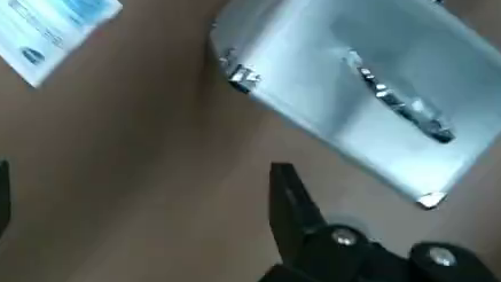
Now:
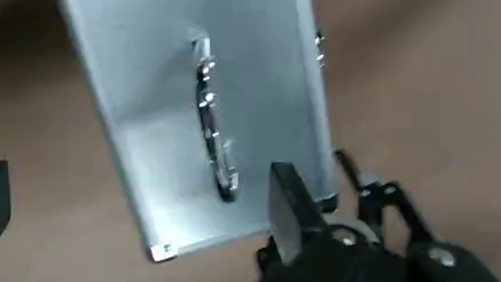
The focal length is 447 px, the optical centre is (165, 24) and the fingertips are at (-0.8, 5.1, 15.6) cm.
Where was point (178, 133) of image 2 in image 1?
[377, 116]
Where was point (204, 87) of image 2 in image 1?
[373, 83]
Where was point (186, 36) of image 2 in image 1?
[336, 57]
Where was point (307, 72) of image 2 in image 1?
[434, 16]
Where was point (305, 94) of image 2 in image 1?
[443, 28]
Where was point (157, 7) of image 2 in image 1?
[306, 54]
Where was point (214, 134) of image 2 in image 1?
[403, 105]
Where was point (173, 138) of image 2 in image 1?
[377, 120]
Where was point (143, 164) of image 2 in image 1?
[371, 147]
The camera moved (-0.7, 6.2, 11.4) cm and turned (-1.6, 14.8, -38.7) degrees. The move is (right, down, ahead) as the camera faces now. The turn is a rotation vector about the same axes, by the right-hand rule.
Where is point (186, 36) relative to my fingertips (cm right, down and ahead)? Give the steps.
In image 1: (336, 57)
Lens distortion: small
Corrected for the turn = (336, 57) rotated by (1.6, -14.8, 38.7) degrees = (171, 102)
Parallax in y = 102 - 36 = 66 px
Pixels from centre = 102 - 24 = 78 px
Depth = (focal length · move down - pixels from centre · move ahead) / parallax = (447 · 6.2 - 78 · 11.4) / 66 = (2771.4 - 889.2) / 66 = 1882.2 / 66 = 28.5 cm
Right of the camera = (x - centre x) · depth / focal length = (186 - 165) · 28.5 / 447 = 1.3 cm
Down from the camera = (y - centre y) · depth / focal length = (36 - 24) · 28.5 / 447 = 0.8 cm
Offset = (right, down, depth) - fingertips = (1.3, 0.8, 28.5) - (-0.8, 5.1, 15.6) = (2.1, -4.3, 12.9) cm
Would the fingertips close on that exact spot? no
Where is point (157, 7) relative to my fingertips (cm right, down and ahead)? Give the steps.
In image 1: (306, 54)
Lens distortion: small
Corrected for the turn = (306, 54) rotated by (1.6, -14.8, 38.7) degrees = (151, 83)
Parallax in y = 83 - 7 = 76 px
Pixels from centre = 83 - 24 = 59 px
Depth = (focal length · move down - pixels from centre · move ahead) / parallax = (447 · 6.2 - 59 · 11.4) / 76 = (2771.4 - 672.6) / 76 = 2098.8 / 76 = 27.6 cm
Right of the camera = (x - centre x) · depth / focal length = (157 - 165) · 27.6 / 447 = -0.5 cm
Down from the camera = (y - centre y) · depth / focal length = (7 - 24) · 27.6 / 447 = -1.0 cm
Offset = (right, down, depth) - fingertips = (-0.5, -1.0, 27.6) - (-0.8, 5.1, 15.6) = (0.3, -6.1, 12.0) cm
Would the fingertips close on that exact spot? no
